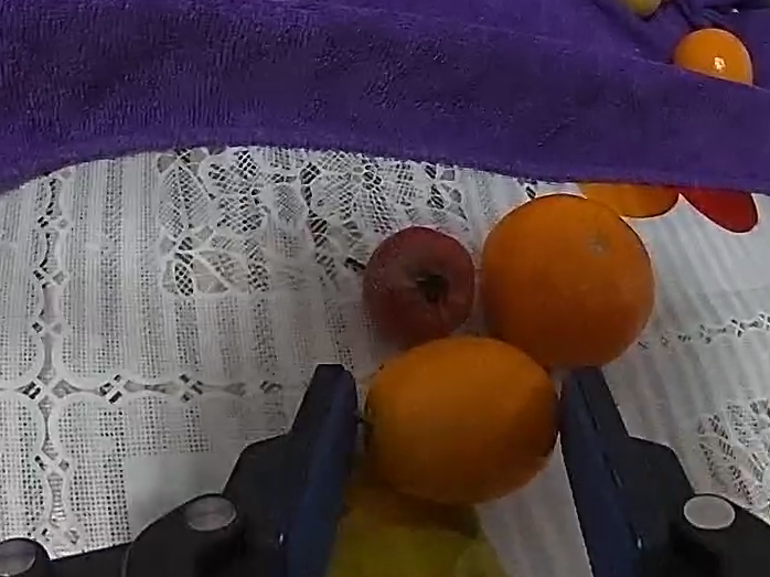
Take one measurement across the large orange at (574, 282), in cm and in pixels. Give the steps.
Physical span ~ 3.9 cm
Opposite edges: (481, 282), (655, 282)
Span in pixels = 655 - 481 = 174 px
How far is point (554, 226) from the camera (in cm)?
14.3
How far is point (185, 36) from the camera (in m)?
0.13
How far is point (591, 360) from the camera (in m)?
0.14
